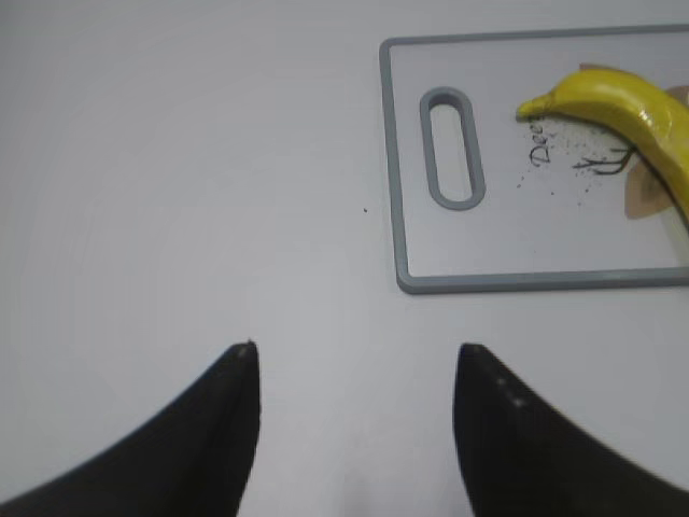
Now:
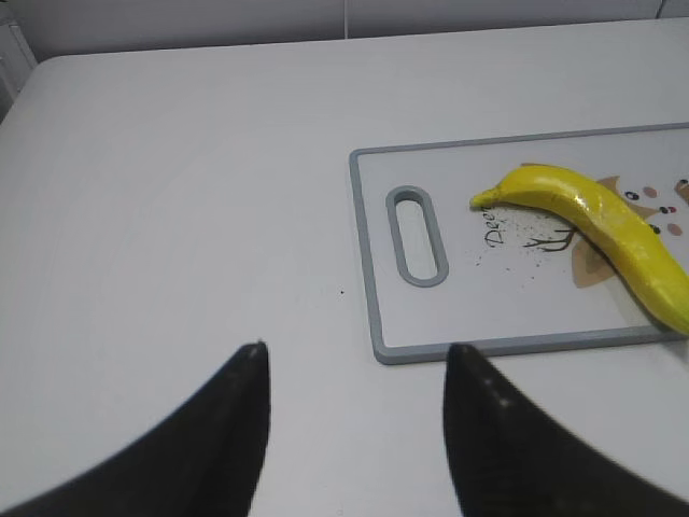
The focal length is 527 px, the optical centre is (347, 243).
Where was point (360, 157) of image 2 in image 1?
[392, 49]
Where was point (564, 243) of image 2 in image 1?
[619, 166]
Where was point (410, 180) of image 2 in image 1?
[449, 81]
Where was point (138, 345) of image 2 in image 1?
[149, 258]
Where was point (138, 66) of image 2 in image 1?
out of view
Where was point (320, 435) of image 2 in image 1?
[338, 365]
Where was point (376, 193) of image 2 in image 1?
[408, 95]
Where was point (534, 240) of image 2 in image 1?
[585, 160]
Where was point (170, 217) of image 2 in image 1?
[178, 114]
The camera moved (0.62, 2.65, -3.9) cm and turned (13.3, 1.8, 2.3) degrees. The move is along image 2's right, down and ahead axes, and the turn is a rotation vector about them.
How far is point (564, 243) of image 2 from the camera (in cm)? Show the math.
In image 1: (619, 166)
Lens distortion: small
Without the rotation = (619, 166) rotated by (-13.3, -1.8, -2.3) degrees = (595, 279)
Shift in y = 279 - 243 = 36 px
Pixels from centre = 279 - 243 = 36 px
Depth = (focal length * move down - pixels from centre * move ahead) / shift = (527 * 2.65 - 36 * (-3.9)) / 36 = (1396.55 - (-140.4)) / 36 = 1536.95 / 36 = 42.7 cm
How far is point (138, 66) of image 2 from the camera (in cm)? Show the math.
In image 1: out of view, so can't triangulate
Depth ≈ 64.5 cm
